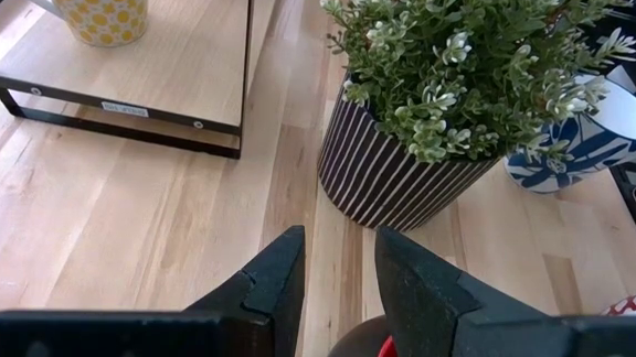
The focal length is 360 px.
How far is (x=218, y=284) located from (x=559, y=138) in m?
0.329

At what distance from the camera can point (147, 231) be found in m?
0.279

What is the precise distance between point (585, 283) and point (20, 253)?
0.481 meters

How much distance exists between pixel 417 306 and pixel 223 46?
0.337 meters

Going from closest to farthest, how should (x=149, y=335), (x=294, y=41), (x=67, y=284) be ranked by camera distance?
(x=149, y=335) < (x=67, y=284) < (x=294, y=41)

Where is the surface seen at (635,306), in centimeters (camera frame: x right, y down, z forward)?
(24.6, 10.0, 27.8)

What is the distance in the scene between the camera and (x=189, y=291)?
262mm

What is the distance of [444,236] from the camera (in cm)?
33.8

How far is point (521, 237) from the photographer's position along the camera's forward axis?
0.357 metres

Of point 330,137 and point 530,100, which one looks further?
point 330,137

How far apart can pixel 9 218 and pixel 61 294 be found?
7.6cm

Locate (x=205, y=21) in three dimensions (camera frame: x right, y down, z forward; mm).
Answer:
(-116, -162, 366)

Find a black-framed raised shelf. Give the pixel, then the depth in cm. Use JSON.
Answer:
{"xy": [123, 109], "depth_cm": 28.9}

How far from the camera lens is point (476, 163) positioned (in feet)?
0.750

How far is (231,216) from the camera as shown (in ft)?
0.990

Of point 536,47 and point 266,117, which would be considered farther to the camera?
point 266,117

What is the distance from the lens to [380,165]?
10.03 inches

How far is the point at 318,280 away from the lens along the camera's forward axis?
0.288 metres
